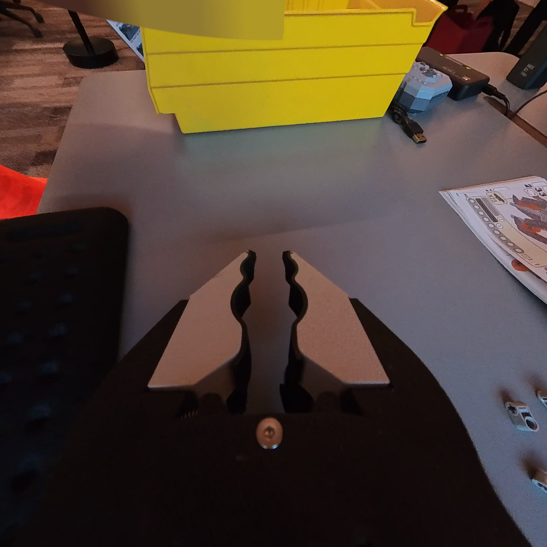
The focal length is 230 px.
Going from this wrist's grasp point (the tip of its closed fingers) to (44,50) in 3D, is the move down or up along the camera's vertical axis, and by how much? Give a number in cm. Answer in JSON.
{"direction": "up", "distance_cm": 188.1}

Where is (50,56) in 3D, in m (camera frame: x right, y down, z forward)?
(-1.837, -1.785, 1.891)

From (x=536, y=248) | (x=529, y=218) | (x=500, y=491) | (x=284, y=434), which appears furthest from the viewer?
(x=529, y=218)

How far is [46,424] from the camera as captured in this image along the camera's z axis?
11.6 cm

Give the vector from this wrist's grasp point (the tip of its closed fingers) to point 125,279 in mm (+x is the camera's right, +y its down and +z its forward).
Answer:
(-114, 18, 26)

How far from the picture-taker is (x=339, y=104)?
0.281 meters

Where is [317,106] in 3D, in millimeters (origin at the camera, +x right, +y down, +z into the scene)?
(53, -201, 276)

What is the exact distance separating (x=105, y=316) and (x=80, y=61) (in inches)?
106.45

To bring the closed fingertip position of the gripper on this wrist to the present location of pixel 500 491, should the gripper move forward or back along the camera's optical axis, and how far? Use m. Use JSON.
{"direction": "back", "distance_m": 0.027}

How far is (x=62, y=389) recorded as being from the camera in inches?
4.88

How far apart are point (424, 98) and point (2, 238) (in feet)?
1.513

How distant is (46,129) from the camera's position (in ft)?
4.659

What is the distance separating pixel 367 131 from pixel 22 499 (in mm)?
414

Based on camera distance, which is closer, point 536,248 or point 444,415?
point 444,415

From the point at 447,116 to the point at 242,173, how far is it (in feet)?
1.008

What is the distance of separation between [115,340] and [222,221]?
124 millimetres

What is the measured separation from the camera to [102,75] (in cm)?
33.8

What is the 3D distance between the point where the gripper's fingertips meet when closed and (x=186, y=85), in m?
0.208

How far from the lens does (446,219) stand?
225mm

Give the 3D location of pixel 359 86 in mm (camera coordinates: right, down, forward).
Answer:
(99, -216, 266)

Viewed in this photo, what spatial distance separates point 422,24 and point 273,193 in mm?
216

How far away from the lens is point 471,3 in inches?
98.06

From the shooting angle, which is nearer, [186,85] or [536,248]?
[536,248]

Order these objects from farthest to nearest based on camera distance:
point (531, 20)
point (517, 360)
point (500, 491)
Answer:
point (531, 20) → point (517, 360) → point (500, 491)

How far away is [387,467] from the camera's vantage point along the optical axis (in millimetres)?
45

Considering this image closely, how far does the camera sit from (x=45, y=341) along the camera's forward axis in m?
0.135

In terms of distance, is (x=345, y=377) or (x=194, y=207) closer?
(x=345, y=377)
